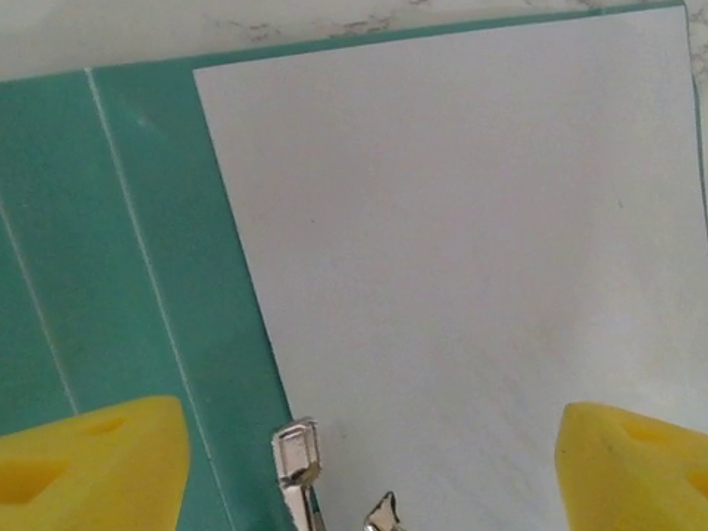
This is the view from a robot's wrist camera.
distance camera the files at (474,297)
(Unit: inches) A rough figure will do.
About 6in
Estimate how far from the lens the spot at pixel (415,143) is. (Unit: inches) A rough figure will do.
About 6in
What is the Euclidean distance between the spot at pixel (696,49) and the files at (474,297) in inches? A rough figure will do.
About 7in
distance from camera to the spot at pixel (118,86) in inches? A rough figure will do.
About 4in
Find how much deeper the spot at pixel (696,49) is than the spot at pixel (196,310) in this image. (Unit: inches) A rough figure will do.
About 5in
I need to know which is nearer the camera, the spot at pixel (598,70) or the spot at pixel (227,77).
The spot at pixel (227,77)
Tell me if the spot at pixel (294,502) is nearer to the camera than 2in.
Nope
